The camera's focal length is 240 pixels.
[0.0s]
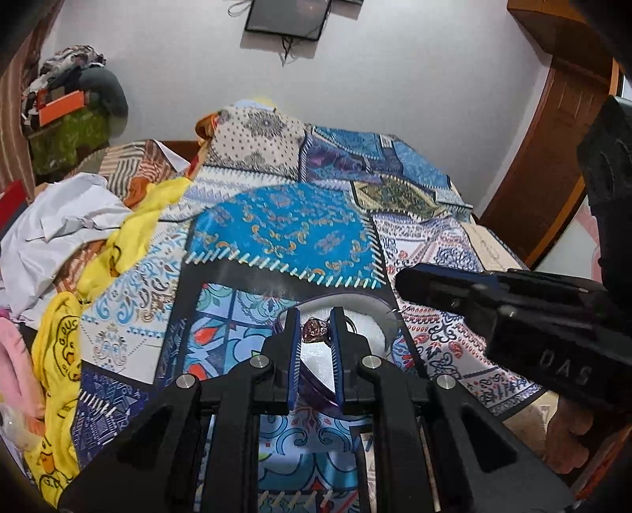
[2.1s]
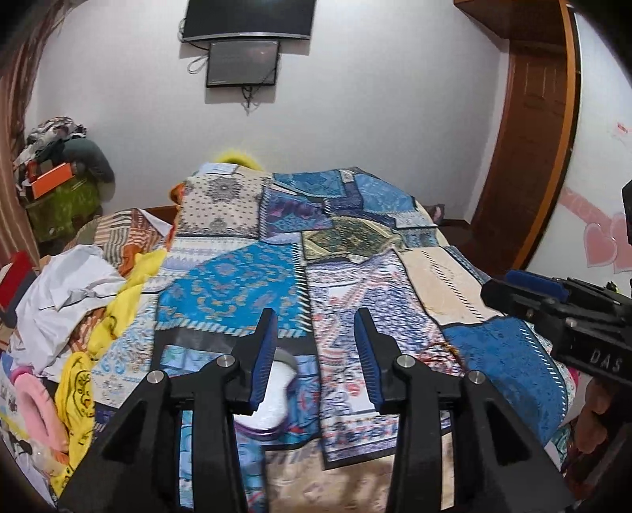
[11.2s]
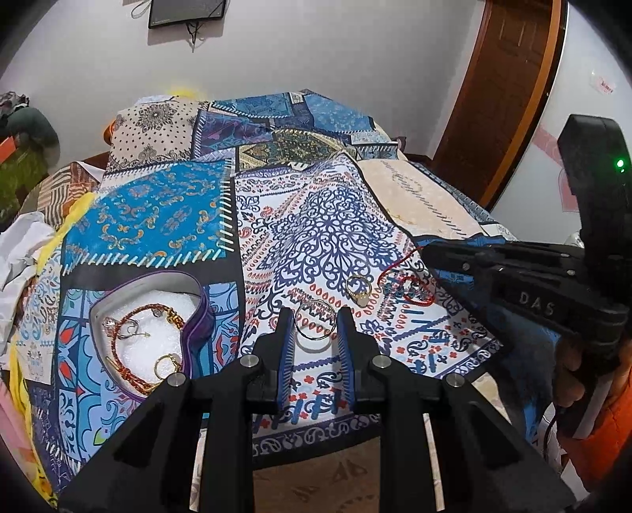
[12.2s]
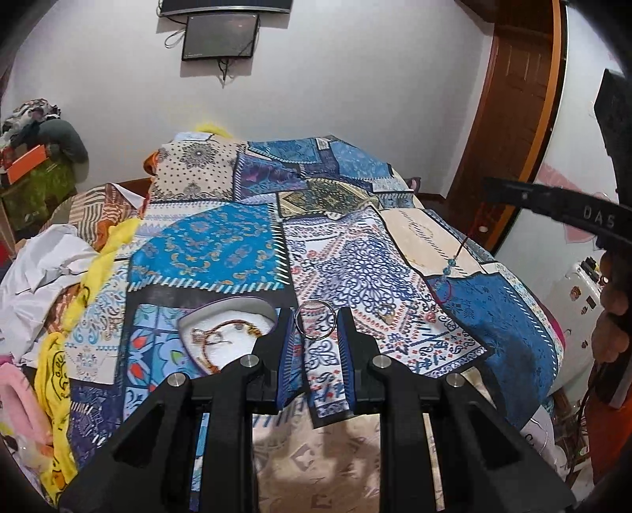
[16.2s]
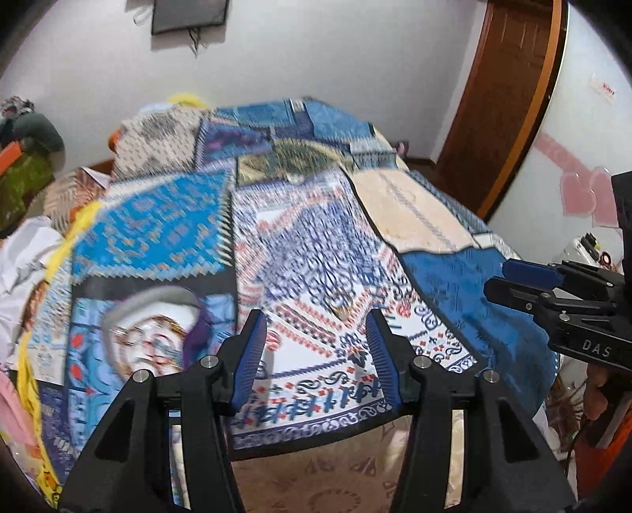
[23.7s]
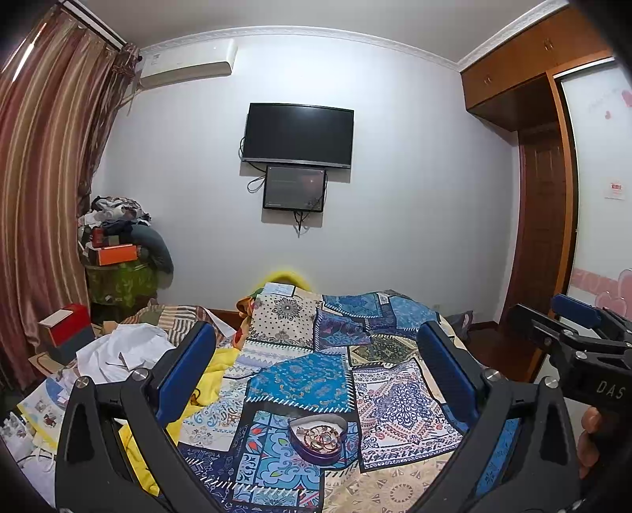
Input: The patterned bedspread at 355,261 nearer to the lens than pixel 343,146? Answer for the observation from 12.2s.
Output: yes
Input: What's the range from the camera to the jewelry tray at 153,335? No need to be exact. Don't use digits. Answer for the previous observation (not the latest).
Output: one hundred fifty-three millimetres
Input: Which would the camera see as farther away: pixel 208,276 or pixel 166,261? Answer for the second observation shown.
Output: pixel 166,261
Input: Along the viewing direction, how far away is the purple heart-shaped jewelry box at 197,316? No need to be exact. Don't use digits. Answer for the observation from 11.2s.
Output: one hundred forty-five millimetres
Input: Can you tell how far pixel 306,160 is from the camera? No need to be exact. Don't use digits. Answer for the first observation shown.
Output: five hundred seventy-seven millimetres
